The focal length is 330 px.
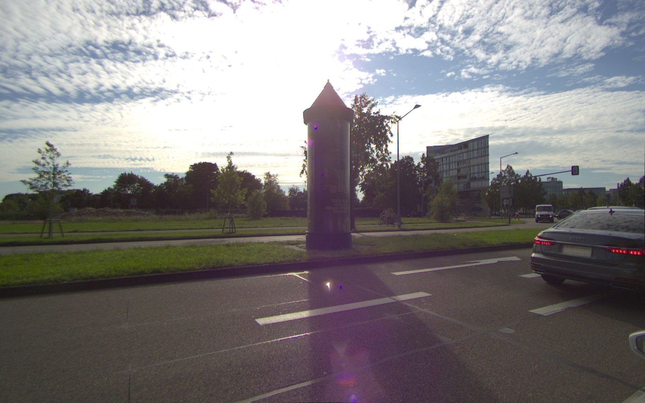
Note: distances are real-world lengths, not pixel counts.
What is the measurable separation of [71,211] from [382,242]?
64.9 m

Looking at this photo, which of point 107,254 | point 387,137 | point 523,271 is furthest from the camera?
point 387,137

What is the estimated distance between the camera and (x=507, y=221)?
4151cm

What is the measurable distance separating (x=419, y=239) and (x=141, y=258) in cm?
875

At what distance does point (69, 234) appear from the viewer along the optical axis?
20256mm

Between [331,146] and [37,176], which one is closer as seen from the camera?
[331,146]

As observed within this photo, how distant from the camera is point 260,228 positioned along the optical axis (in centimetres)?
2640

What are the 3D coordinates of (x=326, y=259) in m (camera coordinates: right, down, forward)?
(0.03, 1.33, 8.24)

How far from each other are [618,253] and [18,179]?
76.4 ft

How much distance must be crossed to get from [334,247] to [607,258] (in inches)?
264

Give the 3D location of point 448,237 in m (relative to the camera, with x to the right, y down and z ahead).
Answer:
(4.84, 1.27, 12.95)

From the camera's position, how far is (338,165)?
10479 mm

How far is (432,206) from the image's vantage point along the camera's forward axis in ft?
145

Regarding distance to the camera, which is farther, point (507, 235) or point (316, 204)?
point (507, 235)

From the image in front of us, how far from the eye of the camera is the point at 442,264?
826cm

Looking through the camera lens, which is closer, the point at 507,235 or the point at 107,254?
the point at 107,254

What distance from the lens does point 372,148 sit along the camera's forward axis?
26886 millimetres

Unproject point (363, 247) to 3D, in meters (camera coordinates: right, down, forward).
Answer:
(1.16, 1.23, 9.90)

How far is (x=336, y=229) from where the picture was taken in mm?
10396

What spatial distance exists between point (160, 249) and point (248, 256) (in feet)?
10.1

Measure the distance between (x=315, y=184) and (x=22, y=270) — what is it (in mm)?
7014

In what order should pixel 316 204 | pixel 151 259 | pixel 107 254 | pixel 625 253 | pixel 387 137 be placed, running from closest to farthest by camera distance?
pixel 625 253, pixel 151 259, pixel 107 254, pixel 316 204, pixel 387 137

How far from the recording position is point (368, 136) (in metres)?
27.5
